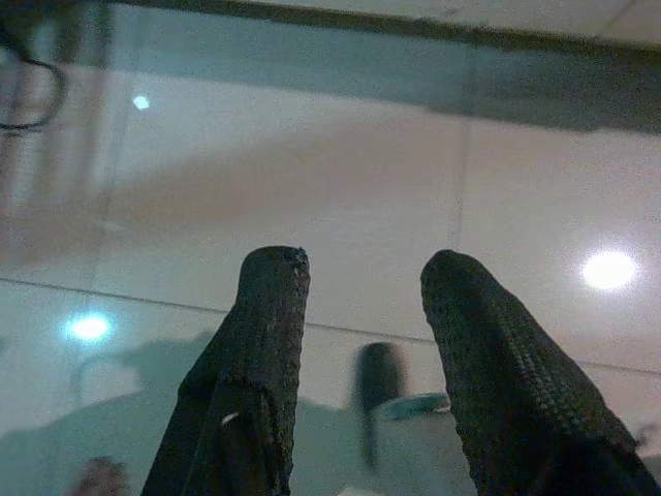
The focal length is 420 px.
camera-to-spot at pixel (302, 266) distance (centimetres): 9.2
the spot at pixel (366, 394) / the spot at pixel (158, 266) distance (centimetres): 38.2
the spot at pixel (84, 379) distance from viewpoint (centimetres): 64.5
